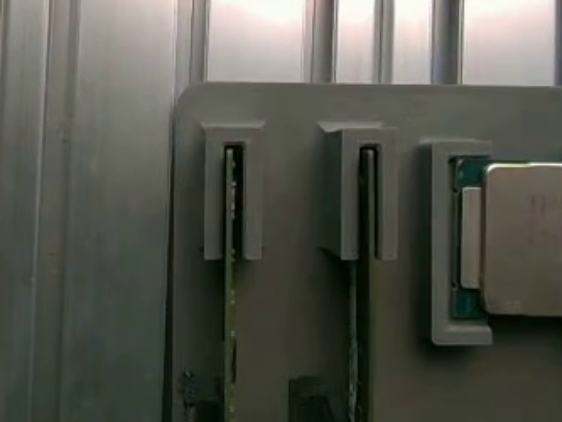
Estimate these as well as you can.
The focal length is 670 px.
**Question:** How much distance separates the camera from the processor at (547, 237) (cm)?
**Answer:** 19 cm.

**Question:** Along the viewing direction, how far away is the grey holder at (292, 113) (cm)?
**Answer:** 20 cm.

**Question:** Work out how far the spot at (70, 90) is from the camera's viewpoint. Use cm.
**Answer:** 20 cm.

**Question:** Find the depth of the spot at (29, 75). Use cm.
**Answer:** 20 cm.

